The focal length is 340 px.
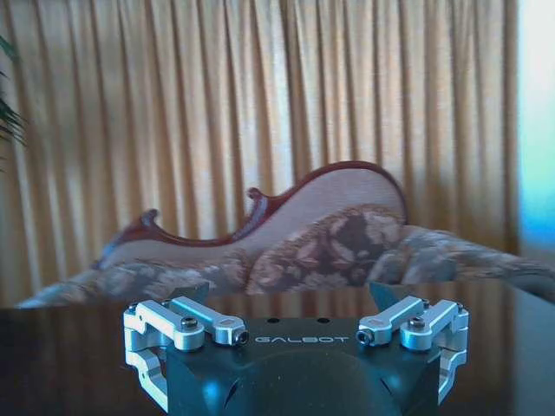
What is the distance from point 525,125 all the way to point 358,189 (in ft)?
3.434

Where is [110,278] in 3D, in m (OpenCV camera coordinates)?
(-0.751, 0.314, 1.549)

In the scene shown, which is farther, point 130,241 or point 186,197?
point 186,197

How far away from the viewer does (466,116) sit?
2328 mm

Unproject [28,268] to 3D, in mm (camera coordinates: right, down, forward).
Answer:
(-1734, 409, 2368)

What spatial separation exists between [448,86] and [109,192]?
2.450 metres

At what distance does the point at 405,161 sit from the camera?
7.707 ft

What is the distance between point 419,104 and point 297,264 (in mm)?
1532

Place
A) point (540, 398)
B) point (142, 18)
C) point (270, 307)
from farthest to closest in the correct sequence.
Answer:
1. point (142, 18)
2. point (270, 307)
3. point (540, 398)

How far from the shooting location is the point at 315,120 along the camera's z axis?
7.601 ft

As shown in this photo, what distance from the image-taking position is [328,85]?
230.7 centimetres

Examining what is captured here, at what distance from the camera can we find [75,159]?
2.318m

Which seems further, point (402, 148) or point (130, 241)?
point (402, 148)

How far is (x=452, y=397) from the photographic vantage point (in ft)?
1.093

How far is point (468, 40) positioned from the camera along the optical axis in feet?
7.484

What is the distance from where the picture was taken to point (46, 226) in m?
2.350

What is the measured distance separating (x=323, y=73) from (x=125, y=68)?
1.338 metres

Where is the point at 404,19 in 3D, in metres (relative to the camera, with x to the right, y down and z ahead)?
(0.878, -1.287, 2.266)

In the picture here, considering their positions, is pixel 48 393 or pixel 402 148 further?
pixel 402 148

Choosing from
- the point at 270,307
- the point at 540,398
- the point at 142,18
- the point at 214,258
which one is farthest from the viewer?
the point at 142,18

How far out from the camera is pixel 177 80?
7.442 ft

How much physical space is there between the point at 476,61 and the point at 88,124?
8.785 ft

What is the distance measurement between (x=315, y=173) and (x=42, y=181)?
1894 mm
